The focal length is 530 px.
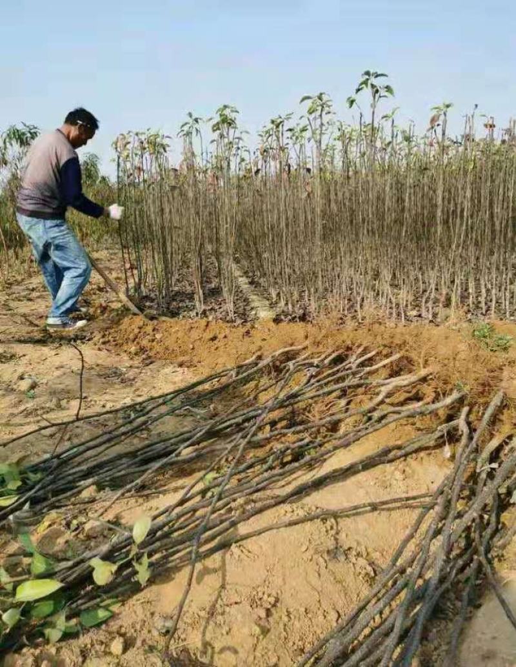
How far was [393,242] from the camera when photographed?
12.7 feet

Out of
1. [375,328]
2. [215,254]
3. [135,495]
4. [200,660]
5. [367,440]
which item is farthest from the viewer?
[215,254]

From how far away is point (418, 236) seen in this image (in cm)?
421

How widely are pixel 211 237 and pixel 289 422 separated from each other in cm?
340

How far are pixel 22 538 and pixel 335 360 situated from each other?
146cm

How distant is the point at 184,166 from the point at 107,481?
3.60m

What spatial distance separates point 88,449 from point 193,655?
71cm

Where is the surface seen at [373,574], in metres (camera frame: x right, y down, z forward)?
(0.33, 0.69, 1.51)

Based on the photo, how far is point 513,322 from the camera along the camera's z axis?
3447 millimetres

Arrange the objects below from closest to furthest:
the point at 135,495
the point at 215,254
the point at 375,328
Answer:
the point at 135,495, the point at 375,328, the point at 215,254

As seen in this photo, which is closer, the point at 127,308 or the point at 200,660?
the point at 200,660

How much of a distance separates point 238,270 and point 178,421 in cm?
464

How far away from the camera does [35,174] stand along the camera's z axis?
356 cm

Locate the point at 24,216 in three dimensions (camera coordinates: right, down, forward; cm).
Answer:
(-163, -81, 367)

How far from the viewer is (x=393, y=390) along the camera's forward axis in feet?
6.76

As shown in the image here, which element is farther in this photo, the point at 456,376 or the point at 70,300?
the point at 70,300

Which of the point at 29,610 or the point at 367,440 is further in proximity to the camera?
the point at 367,440

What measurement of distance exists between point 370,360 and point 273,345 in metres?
0.55

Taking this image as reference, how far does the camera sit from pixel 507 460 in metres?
1.63

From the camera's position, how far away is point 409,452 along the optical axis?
1.85 m

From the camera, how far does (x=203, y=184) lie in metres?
4.54

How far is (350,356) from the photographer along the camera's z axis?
2.28 metres

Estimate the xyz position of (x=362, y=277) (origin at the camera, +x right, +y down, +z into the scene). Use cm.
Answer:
(76, -41, 383)
